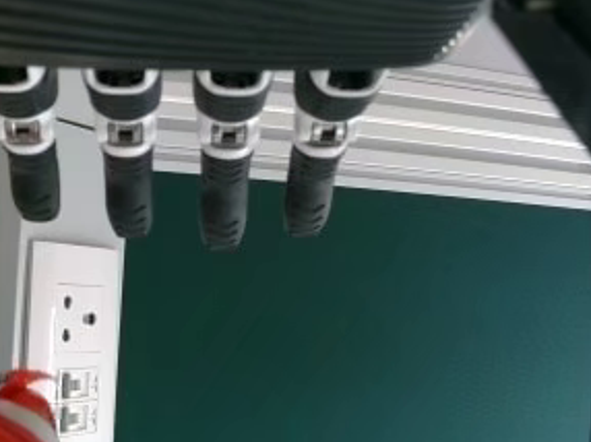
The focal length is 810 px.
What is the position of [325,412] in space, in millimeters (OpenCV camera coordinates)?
(19, 114, 474)

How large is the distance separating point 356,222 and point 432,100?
0.095 metres

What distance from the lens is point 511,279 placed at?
516 millimetres

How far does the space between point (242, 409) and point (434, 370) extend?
12.4 cm

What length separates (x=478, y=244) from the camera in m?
0.513

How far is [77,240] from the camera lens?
411 mm

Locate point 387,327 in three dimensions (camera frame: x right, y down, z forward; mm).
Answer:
(57, 65, 491)

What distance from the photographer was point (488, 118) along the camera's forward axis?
1.711 feet

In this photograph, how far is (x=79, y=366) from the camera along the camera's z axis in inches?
15.60

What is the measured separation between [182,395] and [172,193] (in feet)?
0.393

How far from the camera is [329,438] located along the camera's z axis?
47.3 centimetres

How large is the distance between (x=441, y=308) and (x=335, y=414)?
0.094 metres

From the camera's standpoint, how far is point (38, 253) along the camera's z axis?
1.241 feet

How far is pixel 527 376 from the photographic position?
514mm

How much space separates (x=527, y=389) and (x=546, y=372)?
1.8 centimetres

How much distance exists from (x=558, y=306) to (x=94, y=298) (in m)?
0.303

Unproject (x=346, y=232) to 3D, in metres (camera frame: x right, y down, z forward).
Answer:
(0.031, 0.007, 0.492)

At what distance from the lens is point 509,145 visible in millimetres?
525
